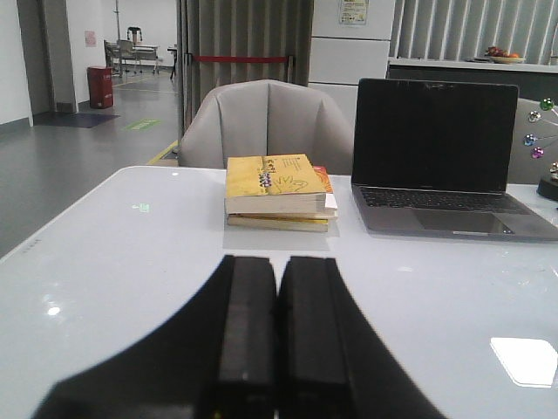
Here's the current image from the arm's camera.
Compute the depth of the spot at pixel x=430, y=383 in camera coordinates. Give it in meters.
I'd say 0.370 meters.
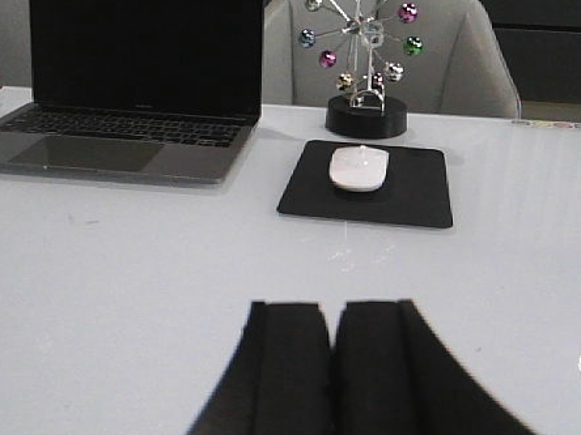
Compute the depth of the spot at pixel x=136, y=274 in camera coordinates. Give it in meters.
I'd say 0.509 meters.
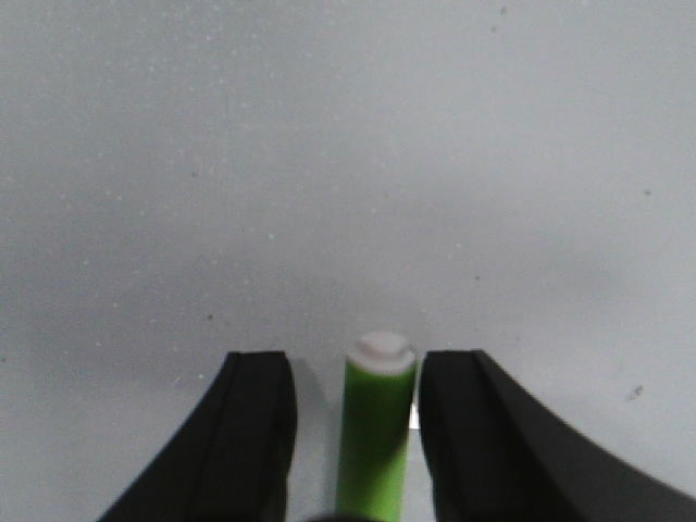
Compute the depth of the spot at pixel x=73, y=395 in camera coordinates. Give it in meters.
I'd say 0.131 meters.
